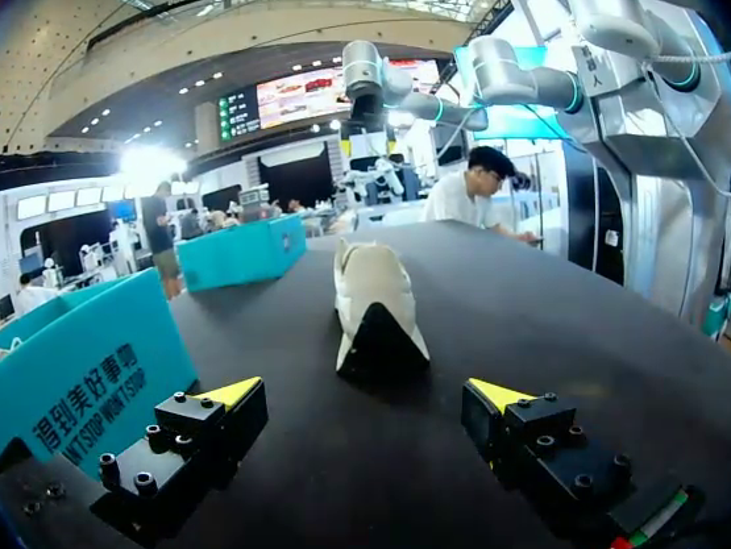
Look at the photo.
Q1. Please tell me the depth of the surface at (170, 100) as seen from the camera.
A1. approx. 4.61m

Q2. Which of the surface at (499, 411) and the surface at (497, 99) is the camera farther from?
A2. the surface at (497, 99)

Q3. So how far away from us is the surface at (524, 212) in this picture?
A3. approx. 2.46m

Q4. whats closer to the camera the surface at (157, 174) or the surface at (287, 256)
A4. the surface at (287, 256)

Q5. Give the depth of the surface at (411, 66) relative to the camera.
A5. approx. 5.28m

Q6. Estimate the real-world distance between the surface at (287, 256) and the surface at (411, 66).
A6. approx. 6.84m

